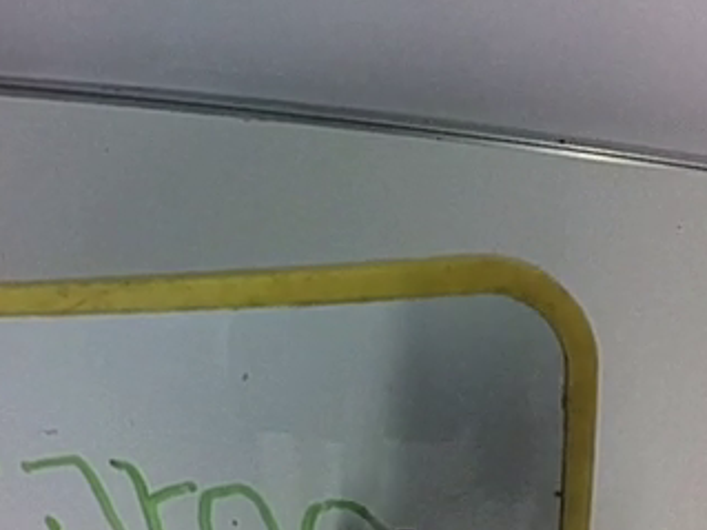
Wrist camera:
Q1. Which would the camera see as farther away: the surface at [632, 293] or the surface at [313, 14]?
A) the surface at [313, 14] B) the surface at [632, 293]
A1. A)

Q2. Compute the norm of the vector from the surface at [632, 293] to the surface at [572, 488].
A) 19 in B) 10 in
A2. B)

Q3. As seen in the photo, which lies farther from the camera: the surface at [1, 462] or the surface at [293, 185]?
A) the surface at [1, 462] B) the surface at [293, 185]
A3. B)

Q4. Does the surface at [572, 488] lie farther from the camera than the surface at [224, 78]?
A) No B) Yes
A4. A)

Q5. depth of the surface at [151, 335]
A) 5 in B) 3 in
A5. A)

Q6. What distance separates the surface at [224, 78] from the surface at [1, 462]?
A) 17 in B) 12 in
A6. A)

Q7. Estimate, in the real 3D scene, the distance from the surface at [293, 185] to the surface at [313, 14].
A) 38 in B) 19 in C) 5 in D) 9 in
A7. C)

